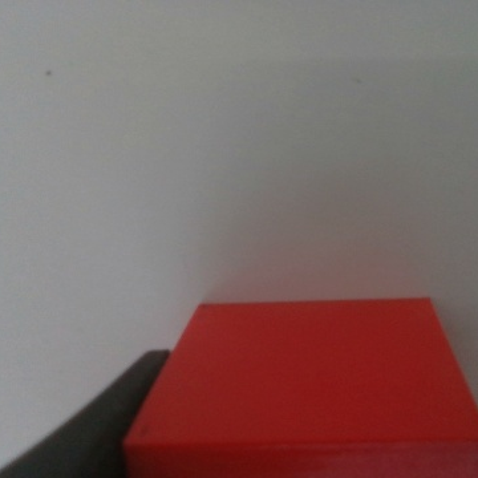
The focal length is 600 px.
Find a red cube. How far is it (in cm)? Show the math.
Location: (310, 379)
Edges: (152, 387), (468, 387)
Size in pixels = 468 - 152 = 316 px
Physical size ~ 5.4 cm
Depth = focal length * physical size / size in pixels = 600 * 5.4 / 316 = 10.3 cm
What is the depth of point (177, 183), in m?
0.127
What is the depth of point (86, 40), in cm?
12.0
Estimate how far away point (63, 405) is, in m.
0.138
